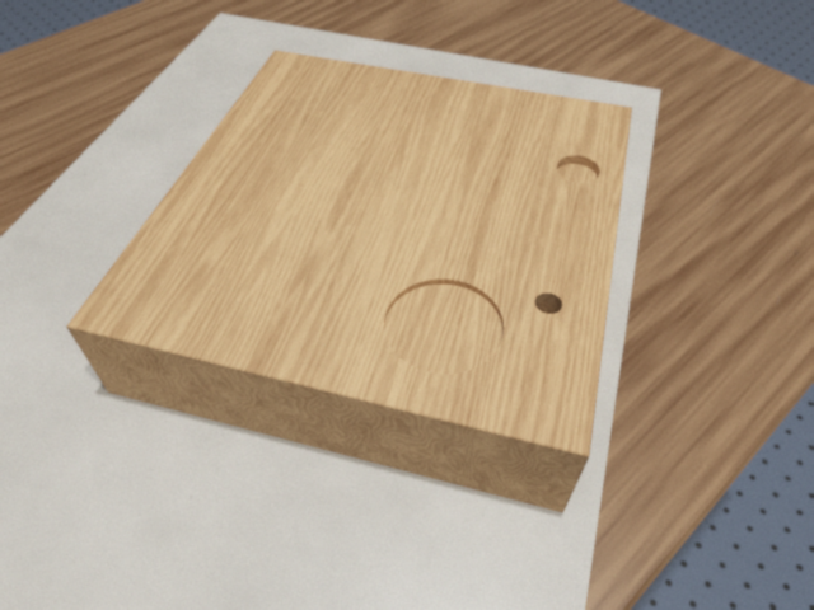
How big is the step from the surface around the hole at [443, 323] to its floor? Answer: Roughly 4 mm.
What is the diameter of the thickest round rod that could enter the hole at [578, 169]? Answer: Roughly 21 mm.
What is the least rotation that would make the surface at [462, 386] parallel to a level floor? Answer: Roughly 0 deg.
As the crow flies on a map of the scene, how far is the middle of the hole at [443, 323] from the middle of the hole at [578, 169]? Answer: Roughly 119 mm.
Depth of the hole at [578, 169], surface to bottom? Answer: Roughly 5 mm.
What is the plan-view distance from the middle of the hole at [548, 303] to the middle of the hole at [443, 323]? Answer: Roughly 45 mm.
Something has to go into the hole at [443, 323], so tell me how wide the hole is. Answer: Roughly 49 mm.
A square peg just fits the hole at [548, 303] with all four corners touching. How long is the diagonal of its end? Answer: Roughly 11 mm.
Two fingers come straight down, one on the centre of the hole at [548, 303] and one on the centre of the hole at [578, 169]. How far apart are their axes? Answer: Roughly 90 mm.
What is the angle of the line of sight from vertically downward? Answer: Roughly 39 deg.
